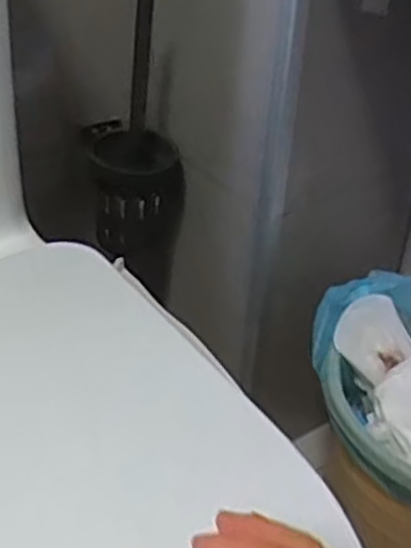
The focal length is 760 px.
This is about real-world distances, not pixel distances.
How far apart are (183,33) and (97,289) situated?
11.87 inches

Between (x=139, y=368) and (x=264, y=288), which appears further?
(x=264, y=288)

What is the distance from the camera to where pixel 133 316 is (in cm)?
63.1

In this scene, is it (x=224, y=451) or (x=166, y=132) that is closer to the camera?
(x=224, y=451)

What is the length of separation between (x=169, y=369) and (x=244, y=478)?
102mm

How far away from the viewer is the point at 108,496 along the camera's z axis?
61.5cm

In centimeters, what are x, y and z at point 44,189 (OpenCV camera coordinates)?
(-18.3, -9.7, 87.7)

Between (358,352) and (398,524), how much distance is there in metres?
0.191

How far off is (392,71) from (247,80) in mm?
203

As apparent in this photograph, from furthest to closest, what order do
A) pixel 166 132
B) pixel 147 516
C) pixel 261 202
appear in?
pixel 166 132
pixel 261 202
pixel 147 516

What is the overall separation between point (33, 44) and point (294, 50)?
1.002 ft

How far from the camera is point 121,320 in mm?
631

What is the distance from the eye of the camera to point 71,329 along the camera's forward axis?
634 millimetres

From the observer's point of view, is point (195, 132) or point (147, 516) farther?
point (195, 132)

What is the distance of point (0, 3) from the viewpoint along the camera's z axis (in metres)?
0.564

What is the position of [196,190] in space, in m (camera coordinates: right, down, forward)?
(-0.010, -0.093, 0.842)

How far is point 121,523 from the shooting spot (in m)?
0.610

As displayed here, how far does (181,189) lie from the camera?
2.814 feet

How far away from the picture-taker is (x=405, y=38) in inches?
31.55

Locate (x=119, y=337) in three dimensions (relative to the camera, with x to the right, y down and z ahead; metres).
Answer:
(-0.069, 0.050, 0.632)

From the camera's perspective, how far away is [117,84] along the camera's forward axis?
32.81 inches

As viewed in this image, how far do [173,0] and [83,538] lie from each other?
507 millimetres

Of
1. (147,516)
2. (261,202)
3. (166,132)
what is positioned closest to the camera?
(147,516)
